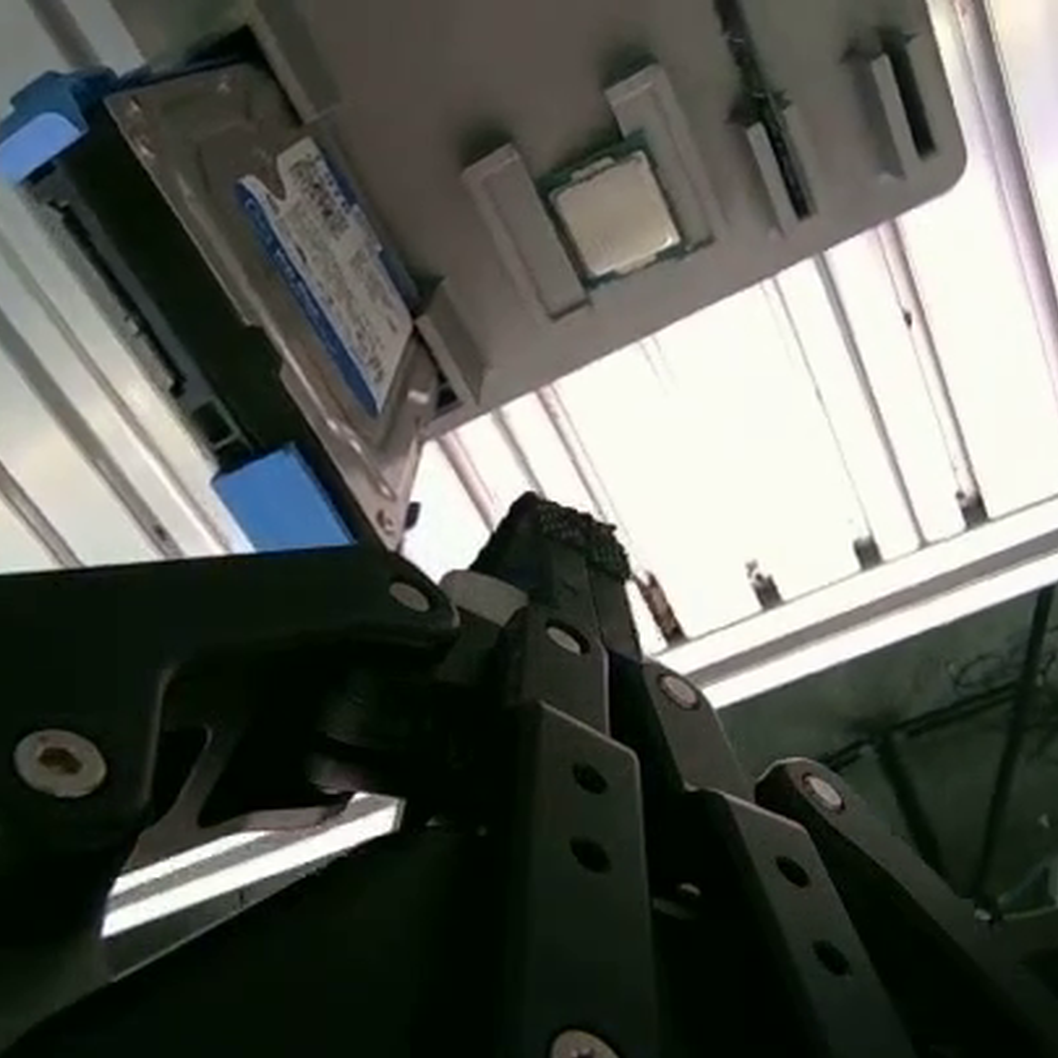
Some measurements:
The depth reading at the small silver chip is 315 mm.
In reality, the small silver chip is 30 mm wide.
